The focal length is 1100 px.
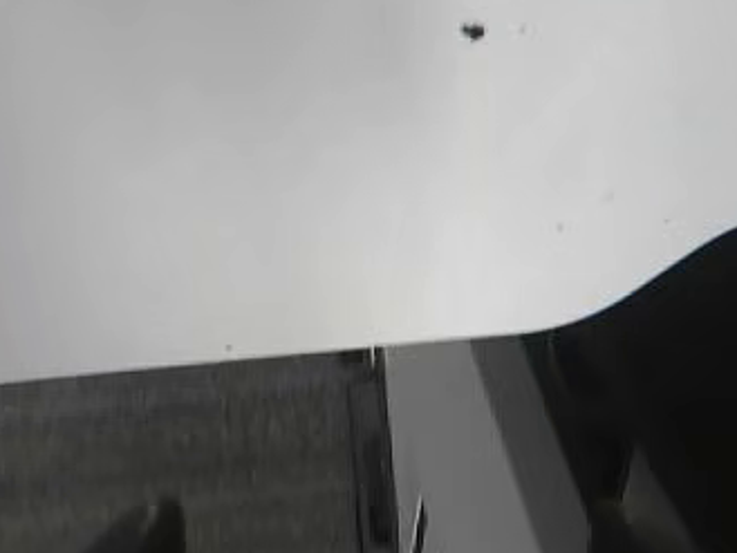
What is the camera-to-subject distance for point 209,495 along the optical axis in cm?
119.7

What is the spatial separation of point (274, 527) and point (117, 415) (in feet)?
0.694

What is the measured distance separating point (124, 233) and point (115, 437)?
3.260 feet

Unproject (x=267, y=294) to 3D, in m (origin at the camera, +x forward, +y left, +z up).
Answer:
(0.229, 0.021, -0.004)

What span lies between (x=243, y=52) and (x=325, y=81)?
0.055 ft

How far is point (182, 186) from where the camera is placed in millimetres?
223

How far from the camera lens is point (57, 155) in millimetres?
221

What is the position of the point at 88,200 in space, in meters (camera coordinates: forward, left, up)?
(0.224, 0.057, 0.015)

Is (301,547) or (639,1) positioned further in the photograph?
(301,547)

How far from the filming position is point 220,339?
232mm

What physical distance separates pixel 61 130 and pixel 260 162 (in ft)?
0.131

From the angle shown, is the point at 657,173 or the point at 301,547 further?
the point at 301,547

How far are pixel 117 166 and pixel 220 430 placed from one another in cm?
96.8

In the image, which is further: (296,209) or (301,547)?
(301,547)

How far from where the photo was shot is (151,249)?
22.7 centimetres

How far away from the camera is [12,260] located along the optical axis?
0.751 ft

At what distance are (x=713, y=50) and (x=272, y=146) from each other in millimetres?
87

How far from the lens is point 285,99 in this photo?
216mm

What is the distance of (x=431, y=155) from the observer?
22.0cm

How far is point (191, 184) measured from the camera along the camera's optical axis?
8.76 inches

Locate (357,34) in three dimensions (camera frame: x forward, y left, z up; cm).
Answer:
(21.2, 0.2, 4.6)
